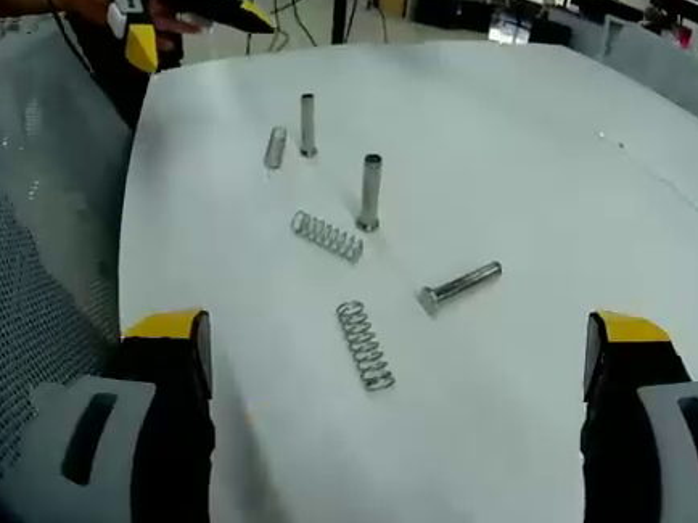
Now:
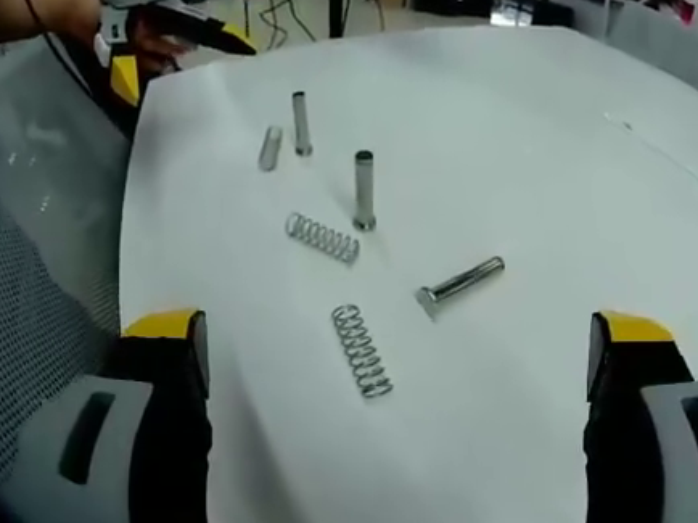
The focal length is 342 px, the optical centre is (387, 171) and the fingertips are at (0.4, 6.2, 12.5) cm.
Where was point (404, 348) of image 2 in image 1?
[405, 345]
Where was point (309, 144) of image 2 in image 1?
[314, 146]
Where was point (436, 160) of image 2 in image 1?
[437, 169]
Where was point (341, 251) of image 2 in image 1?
[346, 250]
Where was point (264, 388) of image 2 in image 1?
[262, 383]
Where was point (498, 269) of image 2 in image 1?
[495, 273]
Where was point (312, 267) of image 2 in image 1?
[316, 264]
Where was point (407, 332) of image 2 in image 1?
[409, 330]
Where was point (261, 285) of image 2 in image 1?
[266, 281]
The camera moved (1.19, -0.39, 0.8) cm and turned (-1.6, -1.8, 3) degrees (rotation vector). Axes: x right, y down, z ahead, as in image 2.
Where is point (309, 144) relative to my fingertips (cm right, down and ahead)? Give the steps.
In image 1: (314, 146)
Lens distortion: small
With the camera's turn undone = (314, 146) rotated by (1.6, 1.8, -3) degrees = (324, 140)
Parallax in x = 324 - 309 = 15 px
Pixels from centre = 324 - 387 = -63 px
Depth = (focal length × move right - pixels from centre × move ahead) / parallax = (342 × 1.19 - (-63) × 0.8) / 15 = (406.98 - (-50.4)) / 15 = 457.38 / 15 = 30.5 cm
Right of the camera ≈ -7.1 cm
Down from the camera ≈ -2.5 cm
From the fingertips = (right, down, depth) - fingertips = (-7.1, -2.5, 30.5) - (0.4, 6.2, 12.5) = (-7.5, -8.7, 18.0) cm
If I closed now, would that point be between the fingertips? no
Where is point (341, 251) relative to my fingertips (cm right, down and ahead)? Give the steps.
In image 1: (346, 250)
Lens distortion: small
With the camera's turn undone = (346, 250) rotated by (1.6, 1.8, -3) degrees = (361, 242)
Parallax in x = 361 - 341 = 20 px
Pixels from centre = 361 - 387 = -26 px
Depth = (focal length × move right - pixels from centre × move ahead) / parallax = (342 × 1.19 - (-26) × 0.8) / 20 = (406.98 - (-20.8)) / 20 = 427.78 / 20 = 21.4 cm
Right of the camera ≈ -2.9 cm
Down from the camera ≈ 5.2 cm
From the fingertips = (right, down, depth) - fingertips = (-2.9, 5.2, 21.4) - (0.4, 6.2, 12.5) = (-3.3, -1.0, 8.9) cm
If I closed now, would that point be between the fingertips? no
